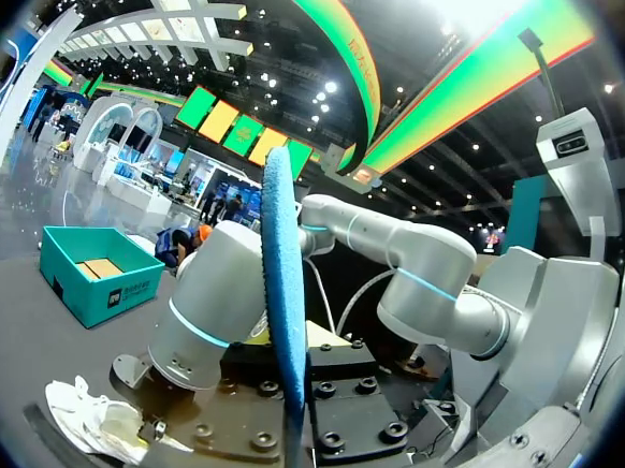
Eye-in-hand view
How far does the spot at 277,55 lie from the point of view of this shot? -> 4499 millimetres
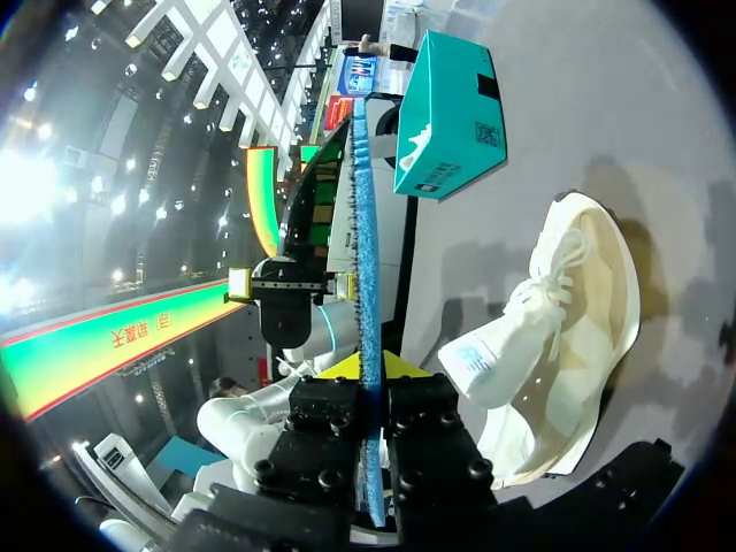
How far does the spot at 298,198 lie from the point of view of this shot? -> 2527 millimetres
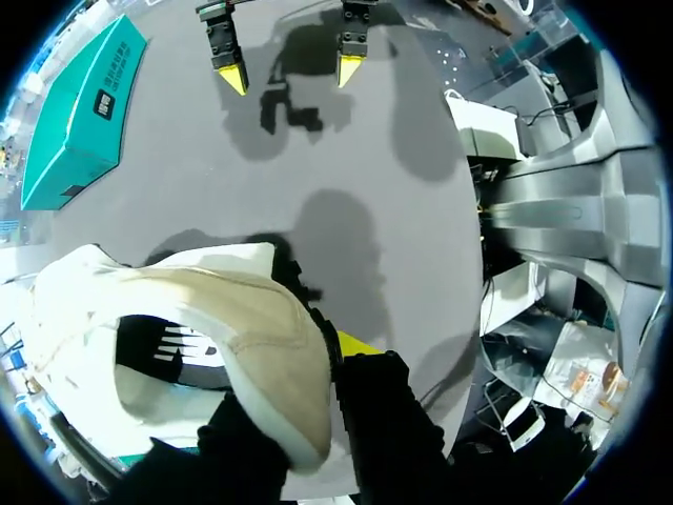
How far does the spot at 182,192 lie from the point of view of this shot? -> 271 millimetres
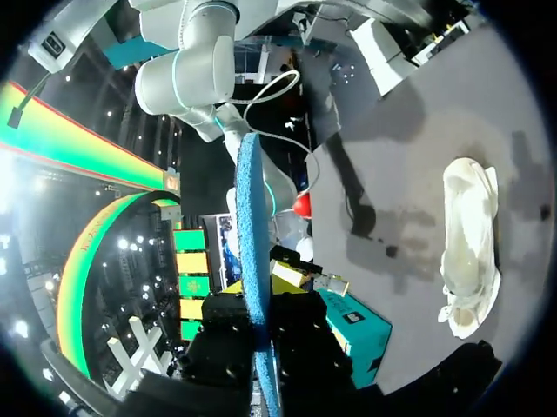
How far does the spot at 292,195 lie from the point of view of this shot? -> 480 millimetres
